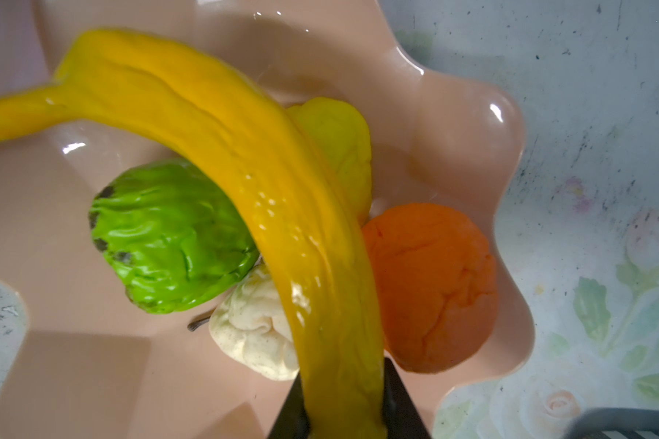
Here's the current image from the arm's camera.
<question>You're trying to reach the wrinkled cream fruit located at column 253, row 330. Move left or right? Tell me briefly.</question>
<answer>Left, I think.</answer>
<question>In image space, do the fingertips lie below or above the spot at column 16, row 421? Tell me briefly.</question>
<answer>The fingertips appear above the spot at column 16, row 421 in the photo.</answer>
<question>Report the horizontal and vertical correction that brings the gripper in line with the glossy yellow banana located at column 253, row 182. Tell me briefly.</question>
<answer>You'd go 20 mm left and 70 mm up.</answer>
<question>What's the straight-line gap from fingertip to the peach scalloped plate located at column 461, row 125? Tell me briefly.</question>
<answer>113 mm away.</answer>
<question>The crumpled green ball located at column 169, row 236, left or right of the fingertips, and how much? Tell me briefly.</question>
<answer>Just about 65 mm left.</answer>
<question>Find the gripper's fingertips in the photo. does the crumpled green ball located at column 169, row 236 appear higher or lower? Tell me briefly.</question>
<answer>The crumpled green ball located at column 169, row 236 is higher in the photo.</answer>
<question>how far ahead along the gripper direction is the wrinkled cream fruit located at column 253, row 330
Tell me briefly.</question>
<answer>The wrinkled cream fruit located at column 253, row 330: 20 mm.</answer>
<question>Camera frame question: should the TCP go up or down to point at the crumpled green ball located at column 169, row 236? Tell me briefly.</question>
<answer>Nudge it up.</answer>
